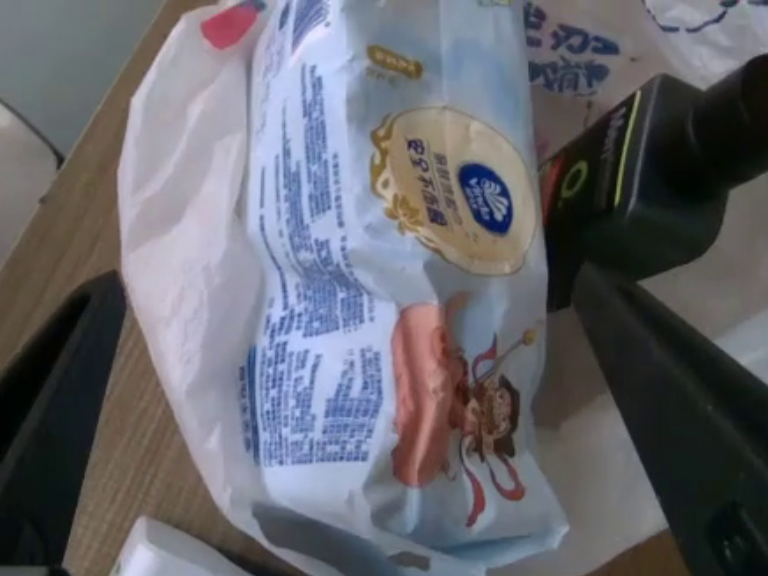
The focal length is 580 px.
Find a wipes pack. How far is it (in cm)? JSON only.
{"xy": [391, 265], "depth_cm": 15.3}
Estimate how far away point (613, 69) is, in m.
0.279
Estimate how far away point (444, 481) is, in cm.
15.2
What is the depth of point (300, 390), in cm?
16.8
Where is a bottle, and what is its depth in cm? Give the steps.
Pixel: (693, 159)
Edge pixels: (627, 98), (721, 221)
Span in pixels = sqrt((721 - 627)^2 + (221 - 98)^2) = 155 px
Physical span ≈ 5.4 cm
Depth = focal length * physical span / span in pixels = 580 * 5.4 / 155 = 20.2 cm
